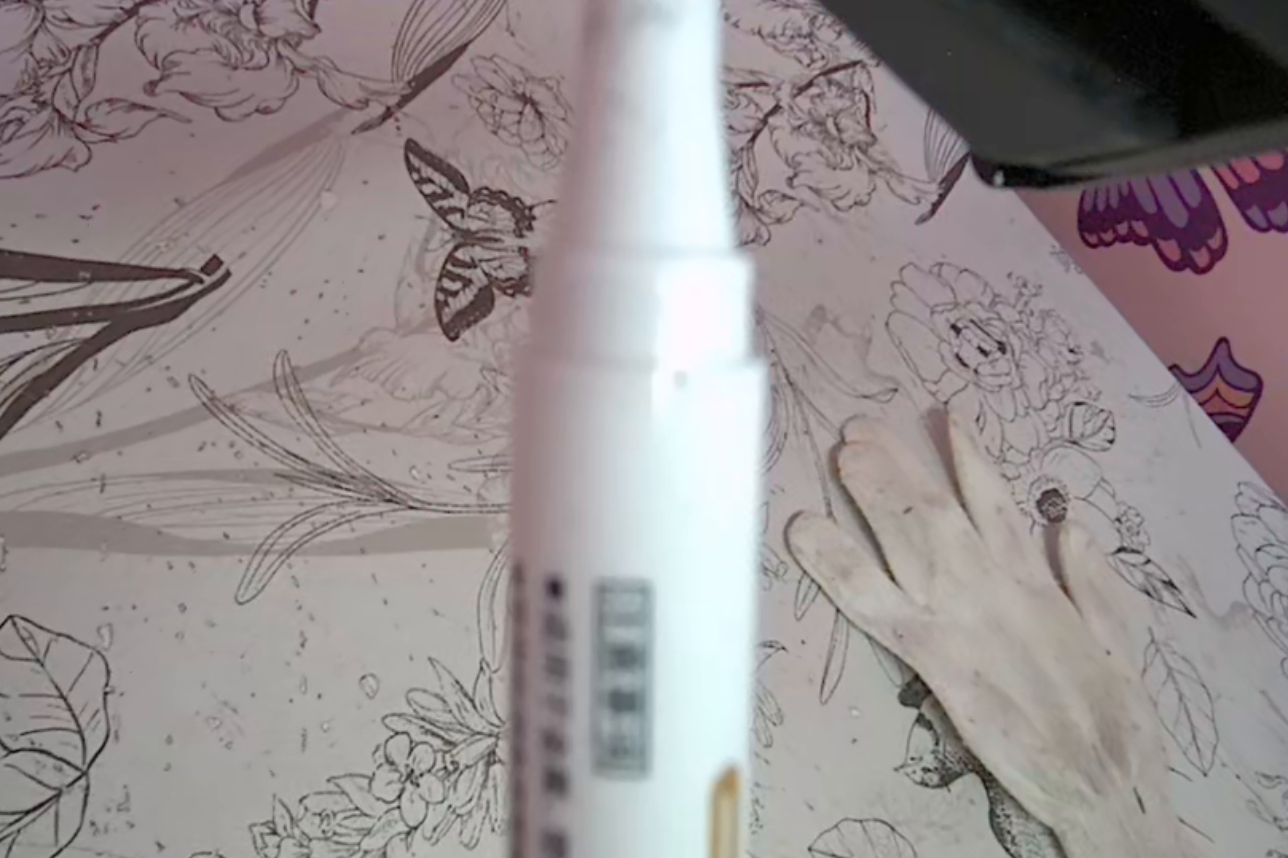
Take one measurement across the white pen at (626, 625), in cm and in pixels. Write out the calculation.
Actual size ≈ 1.3 cm
Endpoints: (513, 621), (754, 631)
Apparent size = sqrt((754 - 513)^2 + (631 - 621)^2) = 241 px
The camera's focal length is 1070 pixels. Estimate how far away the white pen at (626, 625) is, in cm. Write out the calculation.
Distance = focal length * actual size / apparent size = 1070 * 1.3 / 241 = 5.8 cm
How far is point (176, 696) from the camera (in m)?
0.283
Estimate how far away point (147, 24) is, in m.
0.401
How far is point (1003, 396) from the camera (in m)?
0.520
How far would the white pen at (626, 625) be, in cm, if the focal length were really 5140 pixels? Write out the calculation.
Distance = focal length * actual size / apparent size = 5140 * 1.3 / 241 = 27.7 cm
